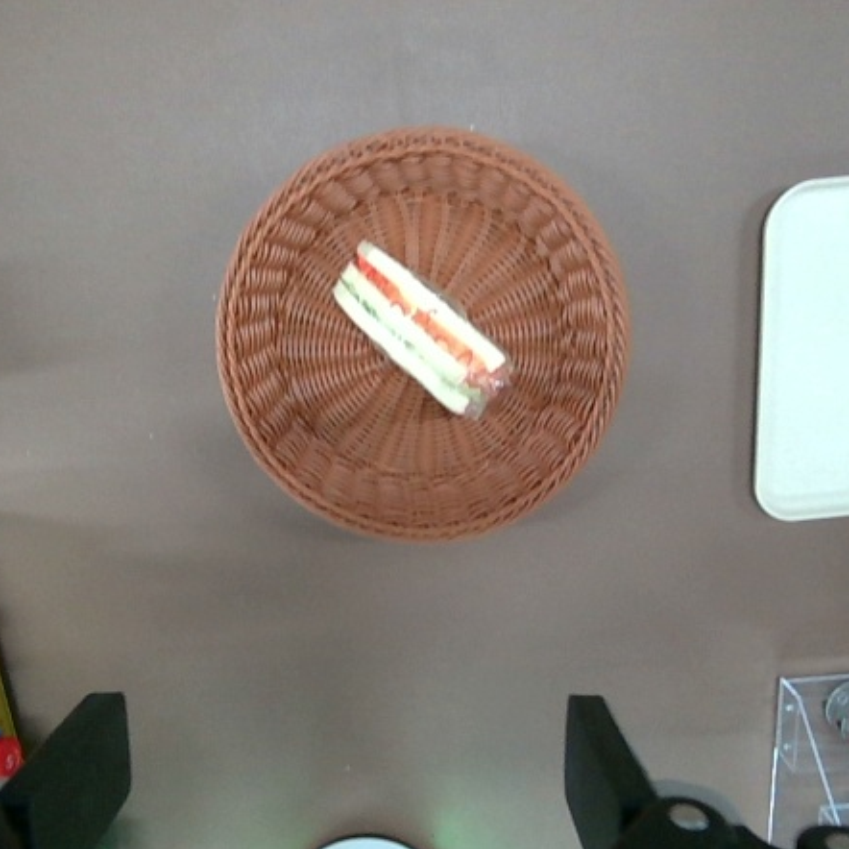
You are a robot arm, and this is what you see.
Could you tell me the width of the sandwich? (in meters)
Answer: Looks like 0.051 metres.
What's the z-distance of the sandwich from the camera? (in meters)
Answer: Roughly 0.488 metres from the viewpoint.
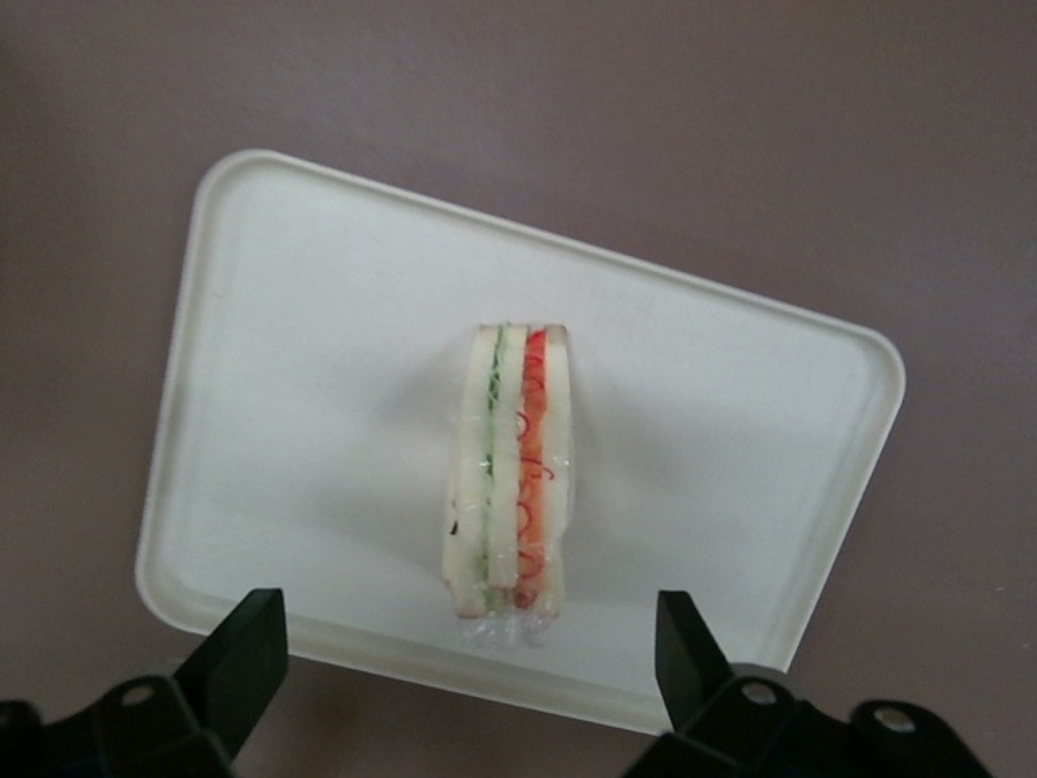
Could you tell me the width of the tray? (in meters)
Answer: Looks like 0.270 metres.
What's the z-distance of the tray from the camera? (in meters)
Answer: Roughly 0.337 metres from the viewpoint.
